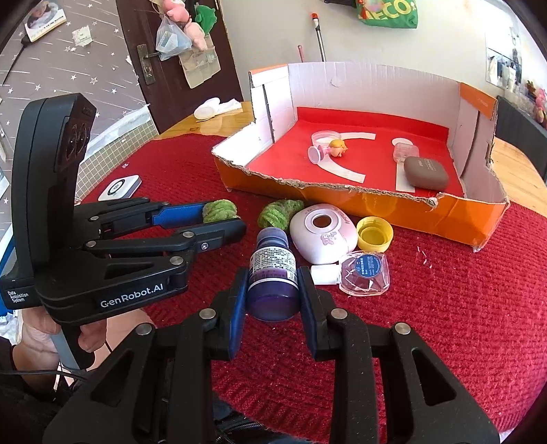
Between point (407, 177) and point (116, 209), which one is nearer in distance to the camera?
point (116, 209)

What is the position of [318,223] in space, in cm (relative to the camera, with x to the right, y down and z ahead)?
(3.2, 0.1, 15.2)

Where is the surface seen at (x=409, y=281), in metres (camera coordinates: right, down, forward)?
(0.098, 0.043, 0.127)

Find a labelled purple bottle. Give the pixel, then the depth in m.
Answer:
(273, 274), 0.102 m

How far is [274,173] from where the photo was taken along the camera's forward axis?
0.764 ft

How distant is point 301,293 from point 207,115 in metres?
0.531

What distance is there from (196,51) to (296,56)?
637 mm

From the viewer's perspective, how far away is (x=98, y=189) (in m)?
0.364

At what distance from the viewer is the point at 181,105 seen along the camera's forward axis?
3.552ft

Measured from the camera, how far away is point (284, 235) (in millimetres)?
135

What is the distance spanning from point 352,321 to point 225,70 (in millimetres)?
1709

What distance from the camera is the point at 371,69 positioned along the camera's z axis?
0.745 ft

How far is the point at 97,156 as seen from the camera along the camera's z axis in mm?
706

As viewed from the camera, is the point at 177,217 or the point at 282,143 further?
the point at 282,143

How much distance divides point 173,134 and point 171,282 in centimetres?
51.5

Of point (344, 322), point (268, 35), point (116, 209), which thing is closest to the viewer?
point (344, 322)

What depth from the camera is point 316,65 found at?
0.260m

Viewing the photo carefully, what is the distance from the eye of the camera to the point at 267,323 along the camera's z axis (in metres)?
0.130
